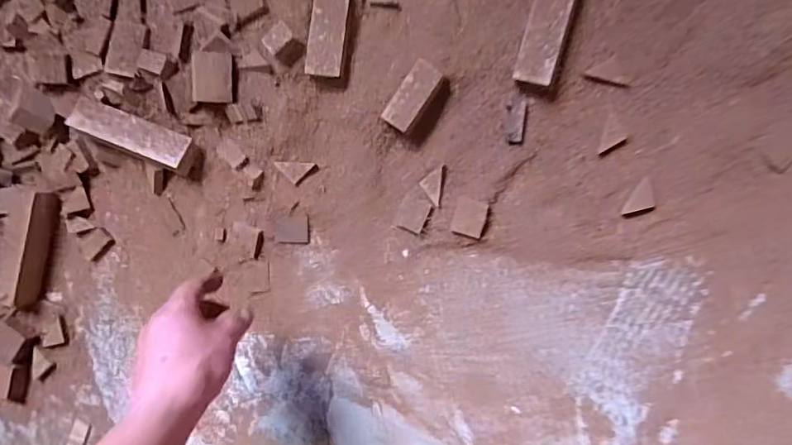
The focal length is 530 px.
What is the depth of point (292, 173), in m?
0.562
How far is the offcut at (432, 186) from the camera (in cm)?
54.4
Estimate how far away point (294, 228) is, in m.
0.573
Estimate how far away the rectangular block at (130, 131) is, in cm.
56.5
